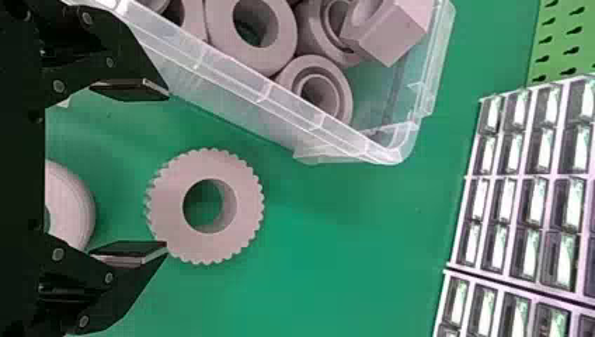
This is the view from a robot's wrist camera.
The z-distance from the camera to pixel [580, 184] is 41 centimeters.
The camera sees pixel [51, 142] at a depth of 26 centimeters.
When pixel [476, 169] and pixel [312, 298] are compared by distance to the camera, the closer is pixel [312, 298].
Pixel [417, 103] appears at a camera distance of 29 centimeters.
The segment joining pixel [580, 184] and pixel [397, 295] has a length of 29 centimeters.
The segment joining pixel [51, 142] and pixel [121, 207] has a length of 8 centimeters.
In this photo, of pixel [397, 295] and pixel [121, 207], the more distant one is pixel [397, 295].
